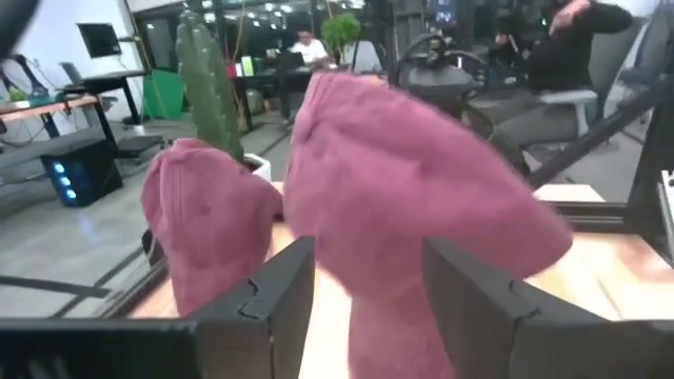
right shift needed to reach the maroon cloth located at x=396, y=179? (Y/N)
Y
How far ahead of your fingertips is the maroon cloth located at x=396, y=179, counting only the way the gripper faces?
2.3 in
